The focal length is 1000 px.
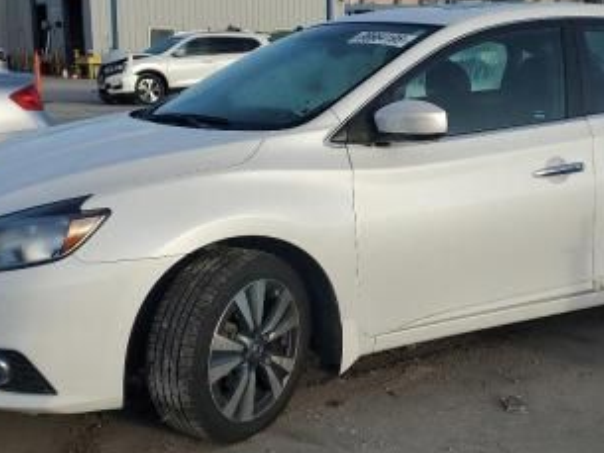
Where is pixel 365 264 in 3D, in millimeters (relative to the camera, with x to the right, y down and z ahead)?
(249, 147, 3911)

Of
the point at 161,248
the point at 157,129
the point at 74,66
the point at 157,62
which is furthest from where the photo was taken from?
the point at 74,66

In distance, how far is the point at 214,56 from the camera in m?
24.4

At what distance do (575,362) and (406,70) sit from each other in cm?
164

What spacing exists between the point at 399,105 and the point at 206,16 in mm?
36127

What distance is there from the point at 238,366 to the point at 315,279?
46cm

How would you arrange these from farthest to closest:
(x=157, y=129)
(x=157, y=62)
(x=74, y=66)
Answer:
(x=74, y=66) > (x=157, y=62) > (x=157, y=129)

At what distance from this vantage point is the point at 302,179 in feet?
12.5

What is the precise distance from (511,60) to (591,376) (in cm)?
148

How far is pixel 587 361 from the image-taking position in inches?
184

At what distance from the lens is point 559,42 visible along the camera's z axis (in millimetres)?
4578

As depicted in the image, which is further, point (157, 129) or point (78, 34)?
point (78, 34)

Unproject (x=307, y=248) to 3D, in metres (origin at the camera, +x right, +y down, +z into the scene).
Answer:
(0.02, 0.08, 3.79)

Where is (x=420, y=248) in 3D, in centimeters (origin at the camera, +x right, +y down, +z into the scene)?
(48, 9, 402)

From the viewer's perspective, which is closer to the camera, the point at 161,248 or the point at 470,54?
the point at 161,248

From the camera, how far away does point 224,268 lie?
368 cm

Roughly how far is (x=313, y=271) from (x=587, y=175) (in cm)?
139

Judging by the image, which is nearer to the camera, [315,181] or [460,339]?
[315,181]

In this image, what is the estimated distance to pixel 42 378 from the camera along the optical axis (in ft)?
11.6

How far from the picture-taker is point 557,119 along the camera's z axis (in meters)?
4.46

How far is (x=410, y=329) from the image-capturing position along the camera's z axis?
13.4 ft

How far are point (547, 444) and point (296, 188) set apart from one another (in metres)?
1.37

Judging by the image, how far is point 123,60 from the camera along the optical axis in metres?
23.3
